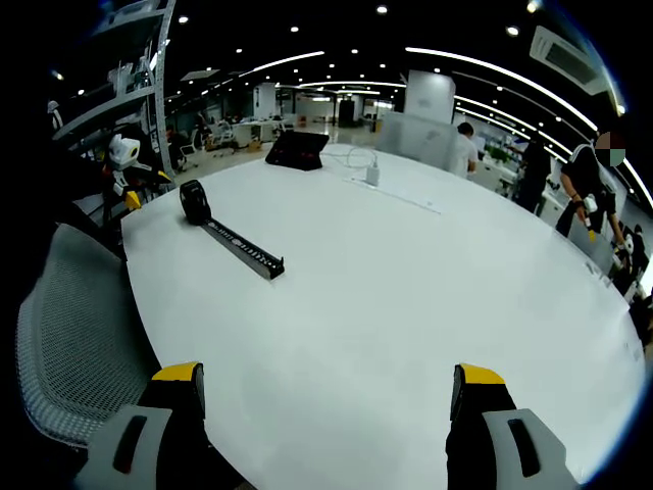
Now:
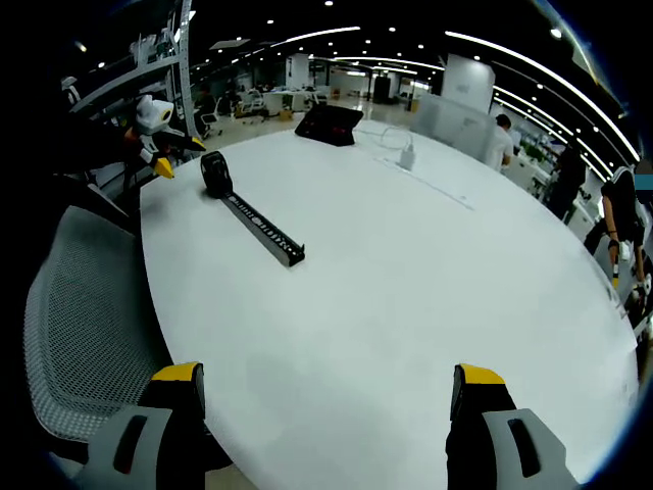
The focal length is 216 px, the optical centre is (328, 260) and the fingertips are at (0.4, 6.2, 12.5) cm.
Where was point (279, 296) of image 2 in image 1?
[263, 309]
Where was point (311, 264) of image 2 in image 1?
[293, 278]
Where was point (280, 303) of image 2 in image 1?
[265, 314]
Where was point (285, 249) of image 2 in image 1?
[265, 264]
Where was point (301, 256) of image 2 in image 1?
[281, 269]
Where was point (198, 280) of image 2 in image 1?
[184, 298]
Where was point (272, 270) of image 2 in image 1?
[255, 285]
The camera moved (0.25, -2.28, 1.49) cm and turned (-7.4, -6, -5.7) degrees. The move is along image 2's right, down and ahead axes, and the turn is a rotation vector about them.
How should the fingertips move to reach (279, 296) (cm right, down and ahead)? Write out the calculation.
Same point in image 1: (263, 309)
Lens distortion: small
Without the rotation = (263, 309) rotated by (7.4, 6, 5.7) degrees = (285, 274)
Disparity in y = 274 - 296 = -22 px
Pixels from centre = 274 - 260 = 14 px
Depth = (focal length · move down - pixels from centre · move ahead) / disparity = (216 · (-2.28) - 14 · 1.49) / (-22) = (-492.48 - 20.86) / (-22) = -513.34 / (-22) = 23.3 cm
Right of the camera ≈ -5.5 cm
Down from the camera ≈ 4.0 cm
Offset = (right, down, depth) - fingertips = (-5.5, 4.0, 23.3) - (0.4, 6.2, 12.5) = (-5.9, -2.2, 10.8) cm
Between the fingers? no
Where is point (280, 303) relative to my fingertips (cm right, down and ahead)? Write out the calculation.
Same point in image 1: (265, 314)
Lens distortion: small
Without the rotation = (265, 314) rotated by (7.4, 6, 5.7) degrees = (287, 279)
Disparity in y = 279 - 303 = -24 px
Pixels from centre = 279 - 260 = 19 px
Depth = (focal length · move down - pixels from centre · move ahead) / disparity = (216 · (-2.28) - 19 · 1.49) / (-24) = (-492.48 - 28.31) / (-24) = -520.79 / (-24) = 21.7 cm
Right of the camera ≈ -5.0 cm
Down from the camera ≈ 4.5 cm
Offset = (right, down, depth) - fingertips = (-5.0, 4.5, 21.7) - (0.4, 6.2, 12.5) = (-5.4, -1.7, 9.2) cm
Between the fingers? no
